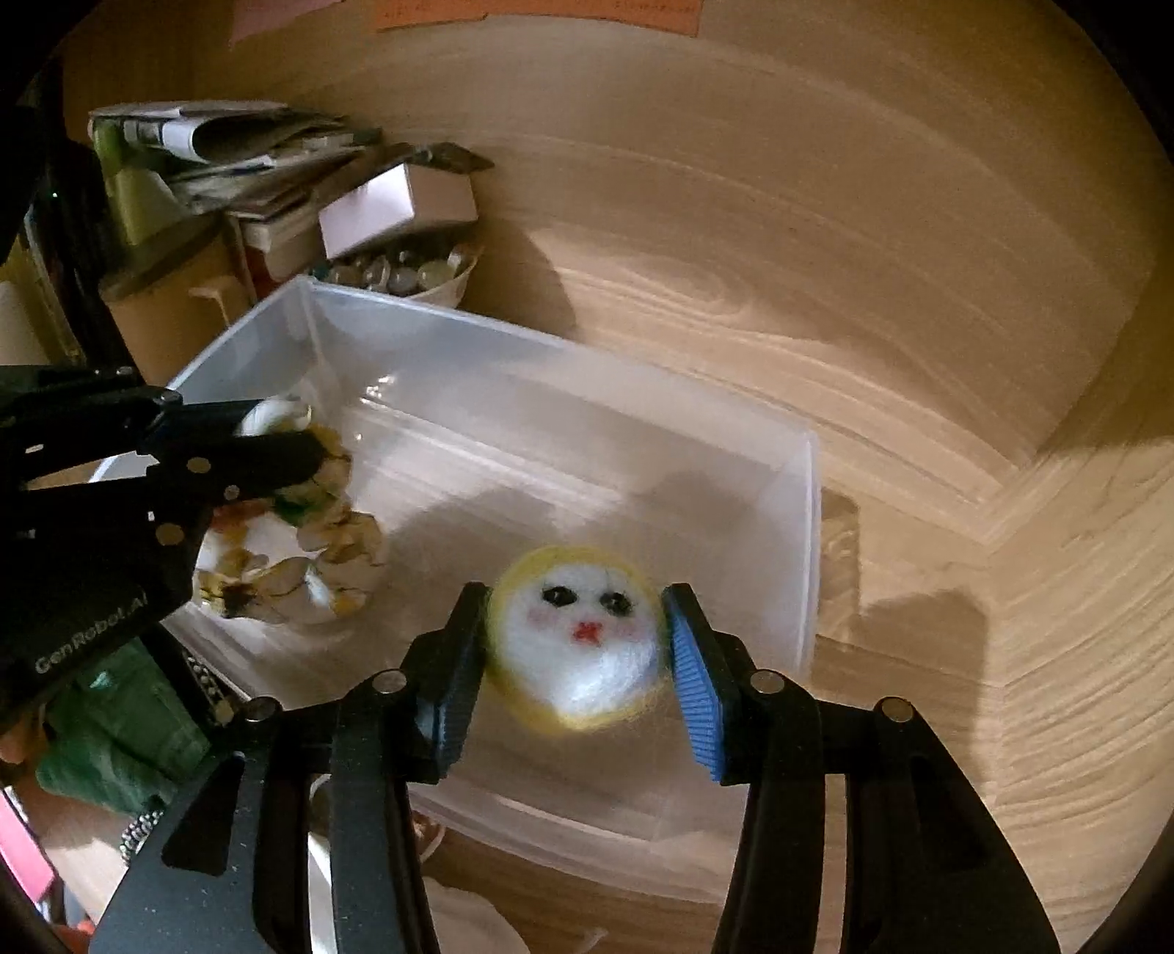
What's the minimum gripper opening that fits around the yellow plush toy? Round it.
That'd be about 4 cm.
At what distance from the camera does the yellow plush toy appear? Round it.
Its depth is about 9 cm.
